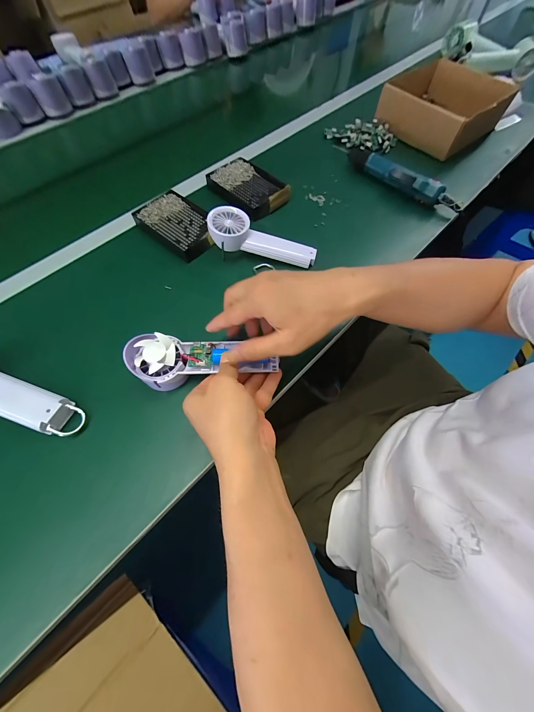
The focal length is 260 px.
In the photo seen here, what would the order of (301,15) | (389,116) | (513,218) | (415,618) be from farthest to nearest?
(513,218) > (301,15) > (389,116) > (415,618)

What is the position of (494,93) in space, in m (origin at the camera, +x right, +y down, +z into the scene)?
(0.578, -0.666, 0.663)

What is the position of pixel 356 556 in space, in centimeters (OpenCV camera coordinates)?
(12.4, 27.8, 36.3)

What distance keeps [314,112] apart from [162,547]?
3.159ft

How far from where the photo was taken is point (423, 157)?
0.539m

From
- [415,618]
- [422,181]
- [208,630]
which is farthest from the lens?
[422,181]

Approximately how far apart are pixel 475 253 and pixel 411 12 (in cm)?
124.1

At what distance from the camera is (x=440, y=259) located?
1.052 feet

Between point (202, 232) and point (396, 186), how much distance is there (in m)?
0.365

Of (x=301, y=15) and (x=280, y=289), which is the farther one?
(x=301, y=15)

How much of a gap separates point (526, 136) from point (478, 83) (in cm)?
20.1

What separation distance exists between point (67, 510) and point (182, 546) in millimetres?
203

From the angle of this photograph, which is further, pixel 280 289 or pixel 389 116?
pixel 389 116

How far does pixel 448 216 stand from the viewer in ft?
1.534

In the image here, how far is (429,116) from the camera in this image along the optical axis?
0.566 m

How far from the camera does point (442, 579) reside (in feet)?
0.704

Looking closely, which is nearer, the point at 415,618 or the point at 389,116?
the point at 415,618

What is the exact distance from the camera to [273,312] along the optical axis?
249 millimetres

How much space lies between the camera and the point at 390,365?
0.526m

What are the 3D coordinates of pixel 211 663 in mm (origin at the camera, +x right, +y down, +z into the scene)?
(-67, 369, 313)

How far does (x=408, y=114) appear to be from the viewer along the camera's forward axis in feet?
1.840

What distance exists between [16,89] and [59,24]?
1936mm

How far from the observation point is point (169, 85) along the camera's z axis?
29.64 inches
